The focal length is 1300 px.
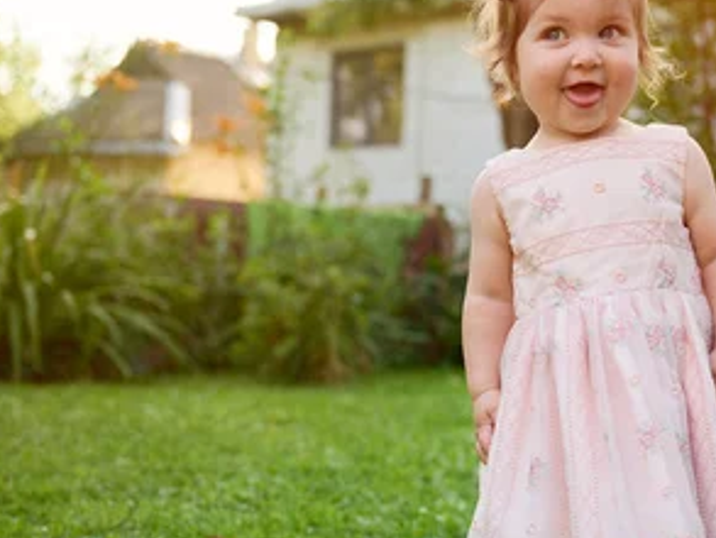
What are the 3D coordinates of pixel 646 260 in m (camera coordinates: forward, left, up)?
(2.40, -0.54, 0.02)

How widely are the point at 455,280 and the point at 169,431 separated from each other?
4449mm

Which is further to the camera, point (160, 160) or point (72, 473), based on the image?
point (160, 160)

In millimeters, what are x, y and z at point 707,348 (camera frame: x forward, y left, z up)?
(2386, -653, -149)

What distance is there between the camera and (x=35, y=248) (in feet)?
25.1

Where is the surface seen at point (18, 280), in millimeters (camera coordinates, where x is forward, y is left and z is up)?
(7517, 1910, -63)

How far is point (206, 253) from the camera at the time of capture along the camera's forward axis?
28.8ft

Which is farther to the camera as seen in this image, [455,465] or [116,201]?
[116,201]

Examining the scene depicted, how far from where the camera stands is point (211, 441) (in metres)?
5.47

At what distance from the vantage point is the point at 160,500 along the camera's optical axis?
4268 mm

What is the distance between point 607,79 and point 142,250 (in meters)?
6.20

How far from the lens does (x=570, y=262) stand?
244 centimetres

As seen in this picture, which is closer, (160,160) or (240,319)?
(240,319)

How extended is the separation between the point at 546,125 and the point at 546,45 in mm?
171

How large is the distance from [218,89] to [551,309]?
24.5 metres

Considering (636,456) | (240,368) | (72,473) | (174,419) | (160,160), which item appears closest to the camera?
(636,456)

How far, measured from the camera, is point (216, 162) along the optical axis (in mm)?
21480

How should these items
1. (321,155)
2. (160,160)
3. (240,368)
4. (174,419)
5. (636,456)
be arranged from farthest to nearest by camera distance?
(160,160) > (321,155) > (240,368) > (174,419) > (636,456)

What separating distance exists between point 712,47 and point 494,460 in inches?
252

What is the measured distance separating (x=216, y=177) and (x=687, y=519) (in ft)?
67.0

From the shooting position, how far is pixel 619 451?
2295 mm

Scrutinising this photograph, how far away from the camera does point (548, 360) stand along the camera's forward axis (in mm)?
2410

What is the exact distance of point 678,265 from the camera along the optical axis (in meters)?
2.42
